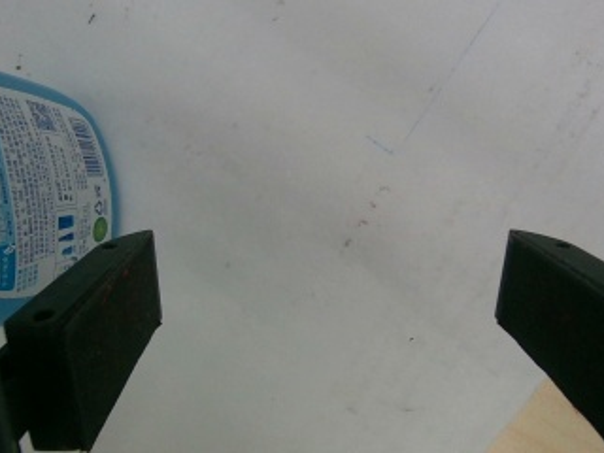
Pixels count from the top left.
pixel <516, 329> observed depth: 3.7 in
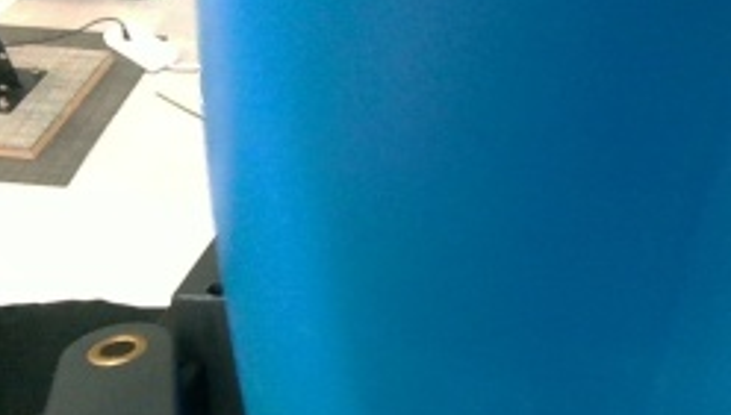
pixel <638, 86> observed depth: 1.6 in
